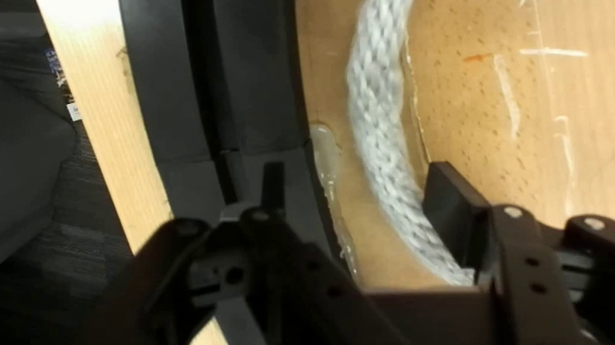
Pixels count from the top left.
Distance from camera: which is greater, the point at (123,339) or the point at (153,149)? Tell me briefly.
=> The farther one is the point at (153,149).
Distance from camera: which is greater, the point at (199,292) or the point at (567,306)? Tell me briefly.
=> Probably the point at (199,292).
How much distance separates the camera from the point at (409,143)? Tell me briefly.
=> The point at (409,143) sits about 0.233 metres away.
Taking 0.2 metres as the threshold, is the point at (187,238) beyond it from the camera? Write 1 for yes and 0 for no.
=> 0
